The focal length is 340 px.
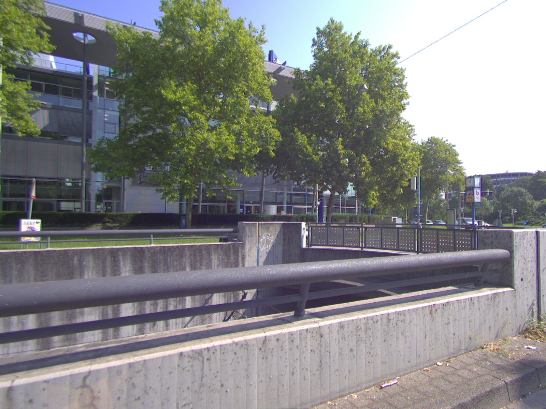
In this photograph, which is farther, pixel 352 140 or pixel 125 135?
pixel 352 140

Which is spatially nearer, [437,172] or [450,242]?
[450,242]

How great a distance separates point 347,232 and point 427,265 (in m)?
2.80

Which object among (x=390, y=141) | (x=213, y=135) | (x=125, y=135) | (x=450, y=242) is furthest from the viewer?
(x=390, y=141)

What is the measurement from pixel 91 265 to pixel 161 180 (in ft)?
37.4

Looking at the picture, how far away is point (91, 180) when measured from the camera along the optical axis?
126 ft

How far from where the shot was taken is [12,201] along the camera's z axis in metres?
44.5

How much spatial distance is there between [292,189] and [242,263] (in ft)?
137

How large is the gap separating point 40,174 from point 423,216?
56.4 metres

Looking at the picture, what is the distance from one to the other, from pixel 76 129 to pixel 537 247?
42.9m

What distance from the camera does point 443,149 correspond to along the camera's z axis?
56.6 metres

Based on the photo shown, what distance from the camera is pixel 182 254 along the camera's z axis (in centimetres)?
963

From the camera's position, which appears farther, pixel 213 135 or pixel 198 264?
pixel 213 135

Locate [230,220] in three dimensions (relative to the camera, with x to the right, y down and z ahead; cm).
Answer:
(-413, 147, 3346)

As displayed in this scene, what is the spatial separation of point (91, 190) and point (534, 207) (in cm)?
8648

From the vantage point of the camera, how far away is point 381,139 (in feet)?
85.5

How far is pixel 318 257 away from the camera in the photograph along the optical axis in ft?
34.9

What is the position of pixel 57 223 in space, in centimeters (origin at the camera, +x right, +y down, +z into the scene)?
(-1657, 140, 2704)

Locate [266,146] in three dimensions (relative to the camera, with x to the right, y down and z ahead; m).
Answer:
(-0.38, -3.72, 22.49)

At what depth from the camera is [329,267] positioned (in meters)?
10.5

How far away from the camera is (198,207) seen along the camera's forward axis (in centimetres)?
3918

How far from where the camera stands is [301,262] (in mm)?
10810

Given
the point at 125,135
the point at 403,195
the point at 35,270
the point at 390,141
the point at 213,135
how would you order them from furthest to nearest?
the point at 403,195 > the point at 390,141 > the point at 125,135 > the point at 213,135 > the point at 35,270
